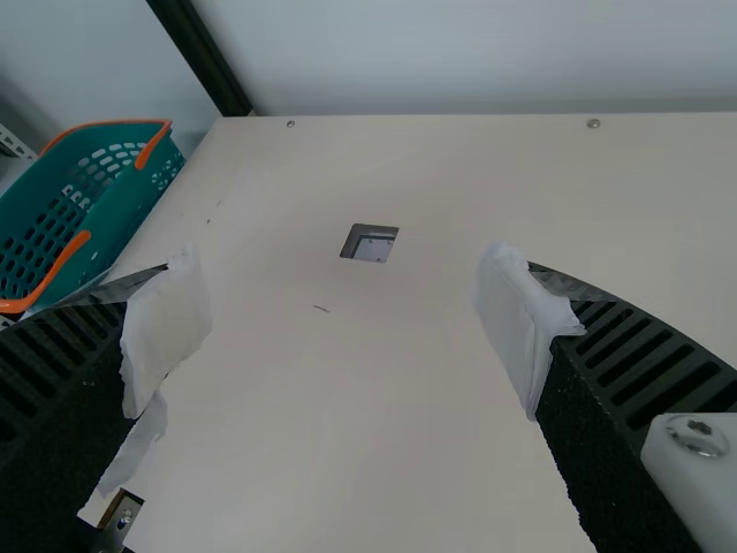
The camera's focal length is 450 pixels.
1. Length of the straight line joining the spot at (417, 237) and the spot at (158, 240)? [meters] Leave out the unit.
0.395
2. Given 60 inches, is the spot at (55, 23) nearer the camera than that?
Yes
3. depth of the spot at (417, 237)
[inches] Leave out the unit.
20.3
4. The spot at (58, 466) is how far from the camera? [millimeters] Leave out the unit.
69
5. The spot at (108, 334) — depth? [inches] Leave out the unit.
3.2
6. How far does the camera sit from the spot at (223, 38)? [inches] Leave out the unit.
27.8
